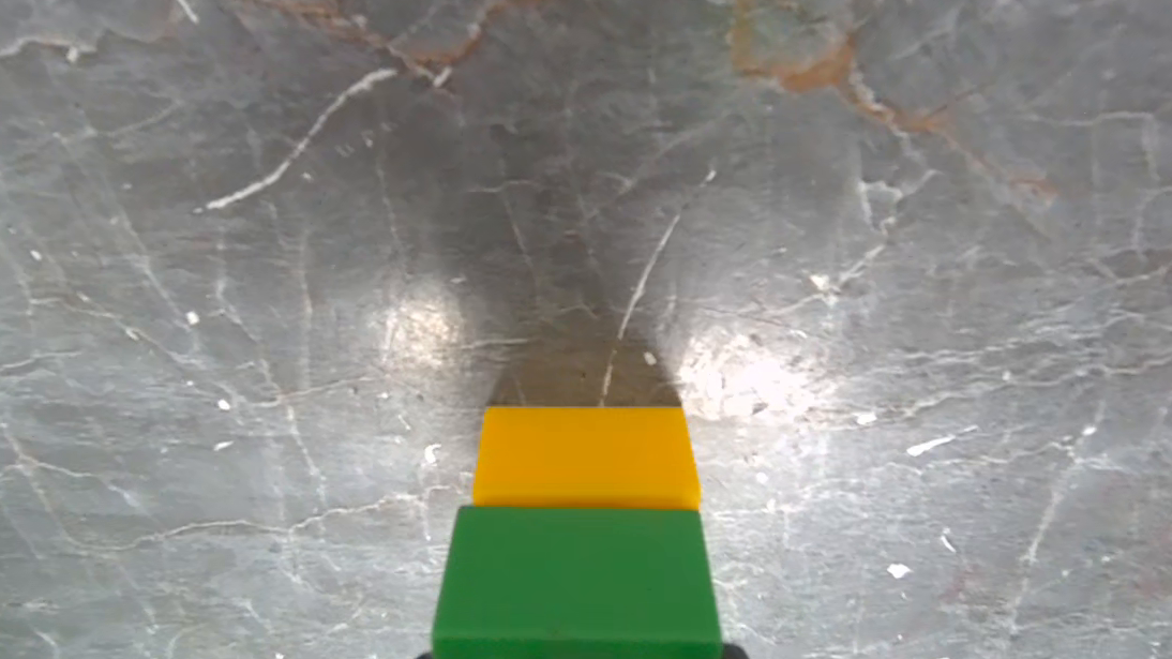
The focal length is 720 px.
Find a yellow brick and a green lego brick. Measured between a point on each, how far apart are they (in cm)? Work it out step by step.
Yellow brick: pixel (587, 455), depth ≈ 10.1 cm
Green lego brick: pixel (580, 601), depth ≈ 8.0 cm
Gap in the image plane ≈ 1.1 cm
Depth gap = 10.1 − 8.0 = 2.1 cm
Total distance = √(gap in the image plane² + depth gap²) = √(1.1² + 2.1²) = 2.4 cm
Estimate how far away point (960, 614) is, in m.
0.135
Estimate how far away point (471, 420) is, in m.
0.115
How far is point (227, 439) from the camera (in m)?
0.116
